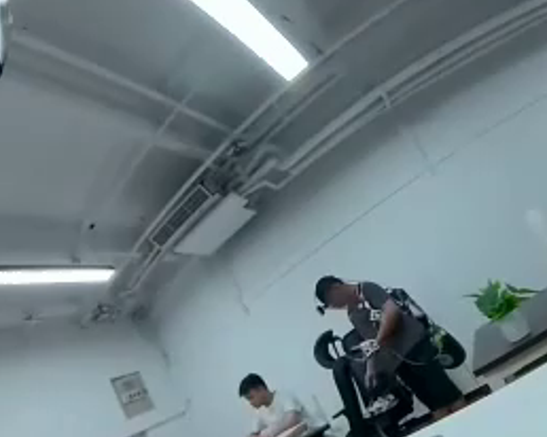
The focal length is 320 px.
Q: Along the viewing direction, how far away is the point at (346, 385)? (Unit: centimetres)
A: Approx. 123.2 centimetres
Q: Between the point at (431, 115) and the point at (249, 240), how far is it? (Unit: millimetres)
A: Approx. 2516 millimetres
